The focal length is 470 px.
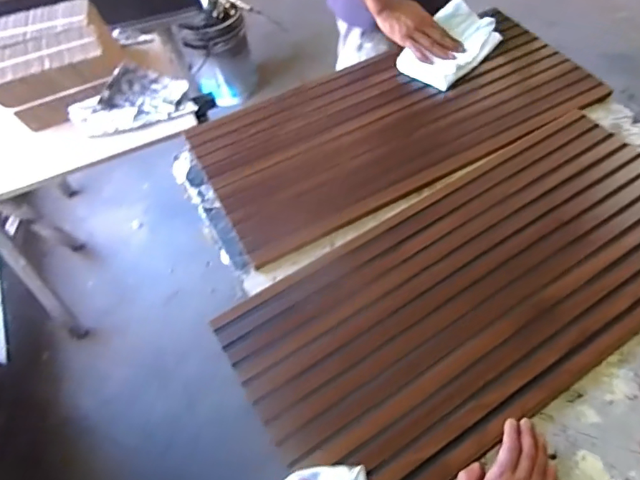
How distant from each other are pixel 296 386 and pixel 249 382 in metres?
0.067

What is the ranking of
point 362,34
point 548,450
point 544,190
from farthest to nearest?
point 362,34
point 544,190
point 548,450

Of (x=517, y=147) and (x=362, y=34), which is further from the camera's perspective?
(x=362, y=34)

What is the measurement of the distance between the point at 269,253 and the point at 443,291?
28.7cm

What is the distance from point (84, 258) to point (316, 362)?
151.8cm

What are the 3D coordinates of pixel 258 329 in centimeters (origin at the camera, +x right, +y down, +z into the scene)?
(-8.7, 13.3, 70.2)

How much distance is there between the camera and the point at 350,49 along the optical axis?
48.32 inches

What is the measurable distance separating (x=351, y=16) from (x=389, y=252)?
0.698m

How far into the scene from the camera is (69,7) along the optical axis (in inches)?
61.21

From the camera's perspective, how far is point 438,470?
55.3 centimetres

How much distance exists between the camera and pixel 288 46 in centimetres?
253.8

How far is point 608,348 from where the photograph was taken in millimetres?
592

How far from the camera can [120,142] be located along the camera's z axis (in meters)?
1.452

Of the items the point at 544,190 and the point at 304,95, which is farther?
the point at 304,95

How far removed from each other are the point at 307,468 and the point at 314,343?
0.170m

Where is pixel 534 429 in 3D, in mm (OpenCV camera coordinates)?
(274, 242, 561)

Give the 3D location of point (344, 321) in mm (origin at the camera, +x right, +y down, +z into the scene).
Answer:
(39, 121, 689)

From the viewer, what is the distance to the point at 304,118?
97.5 centimetres

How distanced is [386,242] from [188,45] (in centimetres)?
174.2

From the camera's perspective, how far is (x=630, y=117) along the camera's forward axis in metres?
0.839

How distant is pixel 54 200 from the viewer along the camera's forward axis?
2.043 meters

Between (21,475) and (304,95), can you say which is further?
(21,475)

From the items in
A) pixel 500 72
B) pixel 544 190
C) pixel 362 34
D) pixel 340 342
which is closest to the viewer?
pixel 340 342
